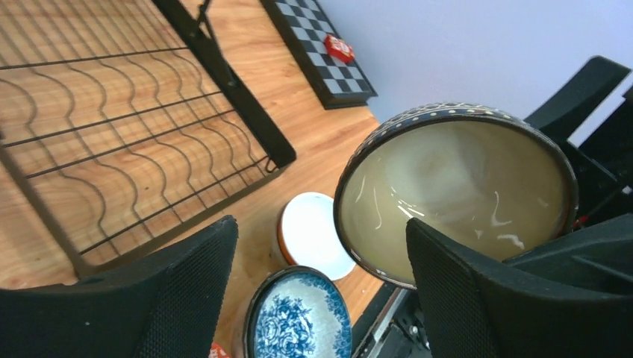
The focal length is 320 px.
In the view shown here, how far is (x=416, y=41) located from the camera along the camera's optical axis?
71.2 cm

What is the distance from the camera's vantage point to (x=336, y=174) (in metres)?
0.603

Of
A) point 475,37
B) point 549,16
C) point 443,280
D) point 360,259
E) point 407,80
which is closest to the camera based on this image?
point 443,280

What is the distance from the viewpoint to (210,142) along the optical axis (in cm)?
46.7

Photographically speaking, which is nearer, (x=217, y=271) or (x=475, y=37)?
(x=217, y=271)

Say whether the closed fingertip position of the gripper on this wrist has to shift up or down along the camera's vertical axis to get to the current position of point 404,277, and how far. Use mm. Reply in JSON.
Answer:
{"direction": "down", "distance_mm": 36}

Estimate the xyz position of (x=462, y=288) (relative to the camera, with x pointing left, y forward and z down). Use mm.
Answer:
(-39, 90, 30)

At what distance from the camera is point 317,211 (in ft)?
1.459

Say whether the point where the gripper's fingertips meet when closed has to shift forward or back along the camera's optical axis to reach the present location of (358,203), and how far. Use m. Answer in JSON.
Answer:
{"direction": "forward", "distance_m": 0.020}

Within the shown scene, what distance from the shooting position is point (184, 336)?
0.308ft

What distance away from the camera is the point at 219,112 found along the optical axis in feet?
1.606

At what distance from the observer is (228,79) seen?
1.583 ft

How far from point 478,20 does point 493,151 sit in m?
0.615

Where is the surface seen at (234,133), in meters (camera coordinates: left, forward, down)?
(0.134, 0.491, -0.074)

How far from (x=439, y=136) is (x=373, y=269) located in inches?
3.23

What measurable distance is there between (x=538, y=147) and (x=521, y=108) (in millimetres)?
605

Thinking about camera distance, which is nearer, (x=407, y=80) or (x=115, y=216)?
(x=115, y=216)

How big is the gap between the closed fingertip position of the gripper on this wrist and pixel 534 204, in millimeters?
104

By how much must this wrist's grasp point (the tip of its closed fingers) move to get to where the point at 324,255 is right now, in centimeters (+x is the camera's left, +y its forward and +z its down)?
(-0.4, 28.8, 8.1)

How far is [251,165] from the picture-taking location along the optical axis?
48.3cm

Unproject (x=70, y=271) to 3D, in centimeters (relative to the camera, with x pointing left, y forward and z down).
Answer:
(24.4, 30.8, 8.7)

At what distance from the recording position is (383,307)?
518mm

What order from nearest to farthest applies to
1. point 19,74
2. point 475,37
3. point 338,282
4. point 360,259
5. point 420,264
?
point 420,264
point 360,259
point 19,74
point 338,282
point 475,37

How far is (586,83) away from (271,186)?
0.396 meters

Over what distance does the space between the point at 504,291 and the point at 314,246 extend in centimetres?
37.5

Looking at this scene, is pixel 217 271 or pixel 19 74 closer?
pixel 217 271

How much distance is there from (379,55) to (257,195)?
1.623 feet
